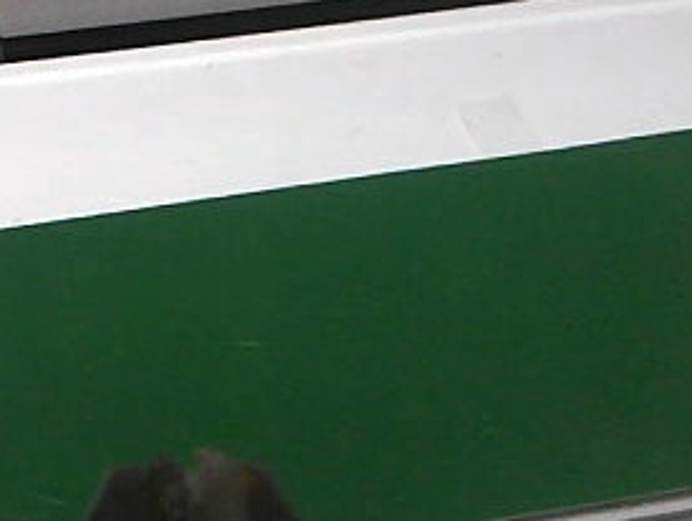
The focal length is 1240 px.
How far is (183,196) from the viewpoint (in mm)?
544

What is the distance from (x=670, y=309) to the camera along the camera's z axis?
1.376 ft

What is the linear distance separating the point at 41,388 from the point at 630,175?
0.23 meters

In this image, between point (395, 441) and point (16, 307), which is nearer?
point (395, 441)

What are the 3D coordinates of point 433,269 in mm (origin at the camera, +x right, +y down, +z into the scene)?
(29, 3, 426)

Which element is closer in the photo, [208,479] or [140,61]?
[208,479]

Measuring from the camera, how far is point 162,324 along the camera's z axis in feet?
1.31

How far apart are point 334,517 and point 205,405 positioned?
0.177 ft

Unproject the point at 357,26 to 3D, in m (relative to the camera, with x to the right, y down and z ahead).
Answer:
(0.005, -0.119, 0.639)

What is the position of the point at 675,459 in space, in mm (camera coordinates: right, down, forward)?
(94, 58, 377)

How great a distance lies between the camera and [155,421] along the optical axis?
37.3 cm

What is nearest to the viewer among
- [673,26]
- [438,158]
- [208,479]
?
[208,479]

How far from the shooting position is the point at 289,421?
0.38 m

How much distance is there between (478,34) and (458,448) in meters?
0.32

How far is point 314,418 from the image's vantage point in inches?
14.89

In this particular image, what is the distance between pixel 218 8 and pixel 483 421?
316 mm

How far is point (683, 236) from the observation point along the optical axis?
17.50 inches

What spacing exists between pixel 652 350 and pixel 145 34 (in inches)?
12.82

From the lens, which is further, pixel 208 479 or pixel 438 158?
pixel 438 158

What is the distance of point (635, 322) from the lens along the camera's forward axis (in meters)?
0.41

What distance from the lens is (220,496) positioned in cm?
10.3

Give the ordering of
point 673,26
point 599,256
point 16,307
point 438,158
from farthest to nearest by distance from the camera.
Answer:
point 673,26, point 438,158, point 599,256, point 16,307

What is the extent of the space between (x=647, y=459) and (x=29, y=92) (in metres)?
0.35
